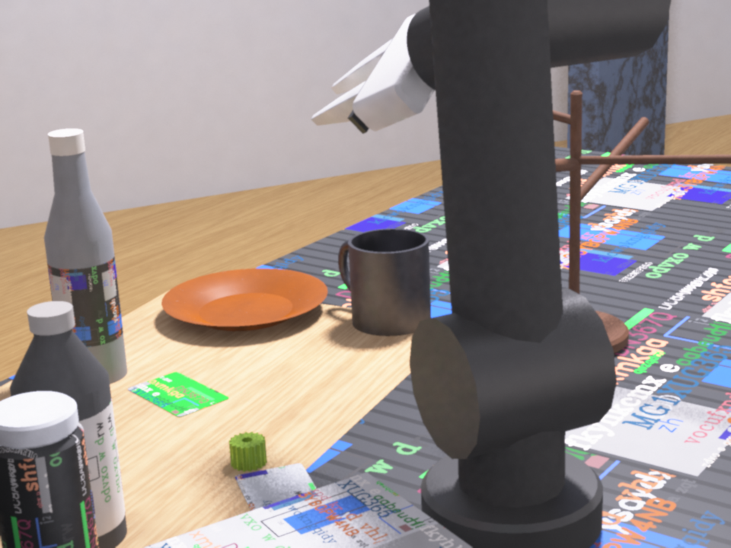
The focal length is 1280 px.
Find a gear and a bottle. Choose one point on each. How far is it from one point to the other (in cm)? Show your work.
Gear: at (247, 451), depth ≈ 99.4 cm
Bottle: at (84, 255), depth ≈ 112.5 cm
Offset across the image ≈ 22.0 cm
Depth offset = 112.5 − 99.4 = 13.1 cm
Straight-line distance = √(offset across the image² + depth offset²) = √(22.0² + 13.1²) = 25.6 cm
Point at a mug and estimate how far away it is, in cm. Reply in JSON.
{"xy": [387, 280], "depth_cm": 123.3}
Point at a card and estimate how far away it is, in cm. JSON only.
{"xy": [178, 393], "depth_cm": 114.3}
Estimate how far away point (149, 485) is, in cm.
98.6
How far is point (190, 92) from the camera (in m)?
4.25
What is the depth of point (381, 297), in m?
1.24
